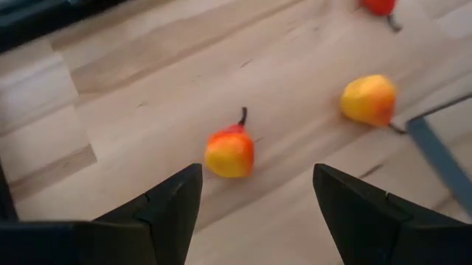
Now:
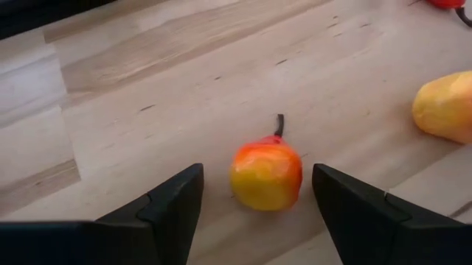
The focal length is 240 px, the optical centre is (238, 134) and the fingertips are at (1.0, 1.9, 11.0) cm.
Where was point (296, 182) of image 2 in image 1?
[250, 159]
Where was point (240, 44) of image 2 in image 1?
[214, 48]
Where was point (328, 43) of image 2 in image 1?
[285, 46]
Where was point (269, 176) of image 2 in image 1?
[232, 155]
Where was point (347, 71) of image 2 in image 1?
[298, 70]
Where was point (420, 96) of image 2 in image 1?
[345, 92]
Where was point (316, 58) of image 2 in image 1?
[274, 59]
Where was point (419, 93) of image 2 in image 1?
[345, 90]
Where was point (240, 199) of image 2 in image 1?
[214, 170]
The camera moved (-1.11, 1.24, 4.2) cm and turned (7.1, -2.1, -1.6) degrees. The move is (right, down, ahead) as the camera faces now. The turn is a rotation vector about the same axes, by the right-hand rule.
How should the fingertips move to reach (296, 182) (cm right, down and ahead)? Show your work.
In image 1: (250, 159)
Lens distortion: small
Without the rotation = (250, 159) rotated by (-7.1, 2.1, 1.6) degrees = (258, 190)
Parallax in x = 258 - 296 = -38 px
Pixels from centre = 258 - 238 = 20 px
Depth = (focal length · move right - pixels from centre · move ahead) / parallax = (240 · (-1.11) - 20 · 4.2) / (-38) = (-266.4 - 84) / (-38) = -350.4 / (-38) = 9.2 cm
Right of the camera = (x - centre x) · depth / focal length = (296 - 238) · 9.2 / 240 = 2.2 cm
Down from the camera = (y - centre y) · depth / focal length = (182 - 134) · 9.2 / 240 = 1.8 cm
Offset = (right, down, depth) - fingertips = (2.2, 1.8, 9.2) - (1.0, 1.9, 11.0) = (1.2, -0.1, -1.8) cm
Between the fingers? yes
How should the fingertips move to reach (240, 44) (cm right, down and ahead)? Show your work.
In image 1: (214, 48)
Lens distortion: small
Without the rotation = (214, 48) rotated by (-7.1, 2.1, 1.6) degrees = (225, 80)
Parallax in y = 80 - 44 = 36 px
Pixels from centre = 80 - 134 = -54 px
Depth = (focal length · move down - pixels from centre · move ahead) / parallax = (240 · 1.24 - (-54) · 4.2) / 36 = (297.6 - (-226.8)) / 36 = 524.4 / 36 = 14.6 cm
Right of the camera = (x - centre x) · depth / focal length = (240 - 238) · 14.6 / 240 = 0.1 cm
Down from the camera = (y - centre y) · depth / focal length = (44 - 134) · 14.6 / 240 = -5.5 cm
Offset = (right, down, depth) - fingertips = (0.1, -5.5, 14.6) - (1.0, 1.9, 11.0) = (-0.9, -7.4, 3.6) cm
Between the fingers? no
